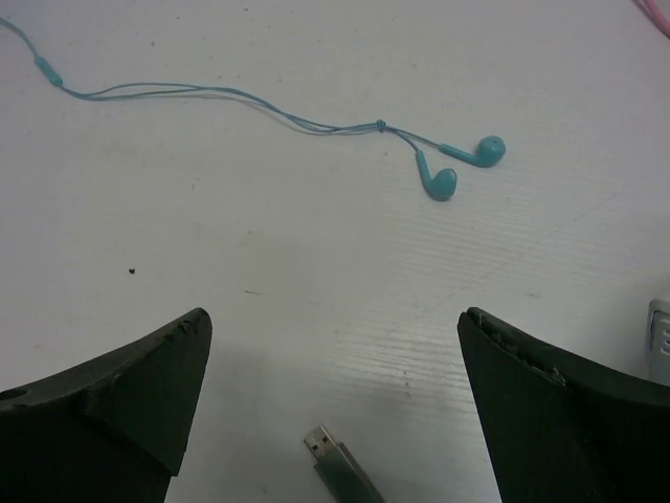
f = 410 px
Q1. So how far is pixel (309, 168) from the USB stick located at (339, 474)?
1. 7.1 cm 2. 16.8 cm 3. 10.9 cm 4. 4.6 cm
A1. 2.

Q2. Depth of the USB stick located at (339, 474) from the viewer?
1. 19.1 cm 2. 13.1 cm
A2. 1.

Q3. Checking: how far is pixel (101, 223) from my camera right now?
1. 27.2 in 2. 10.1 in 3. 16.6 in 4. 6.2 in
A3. 2.

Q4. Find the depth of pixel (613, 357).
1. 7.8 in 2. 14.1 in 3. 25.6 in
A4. 1.

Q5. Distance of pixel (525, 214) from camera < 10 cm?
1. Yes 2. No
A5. 2.

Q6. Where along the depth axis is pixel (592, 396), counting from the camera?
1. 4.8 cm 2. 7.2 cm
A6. 2.

